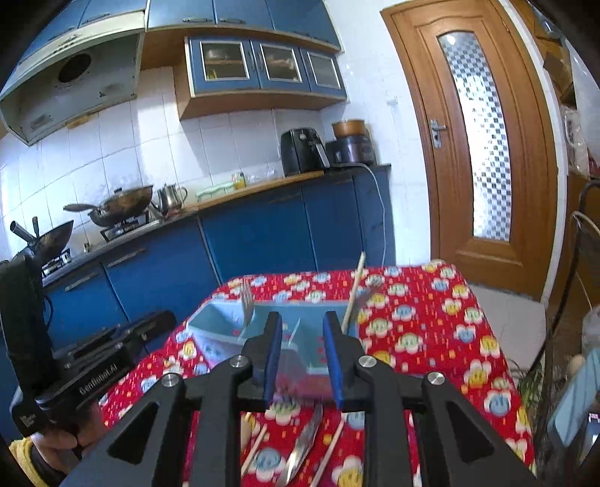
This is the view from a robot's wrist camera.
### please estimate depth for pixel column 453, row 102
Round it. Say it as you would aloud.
Thirty-three inches.

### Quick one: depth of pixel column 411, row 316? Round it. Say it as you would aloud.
Thirteen inches.

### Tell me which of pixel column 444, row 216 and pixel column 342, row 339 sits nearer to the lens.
Pixel column 342, row 339.

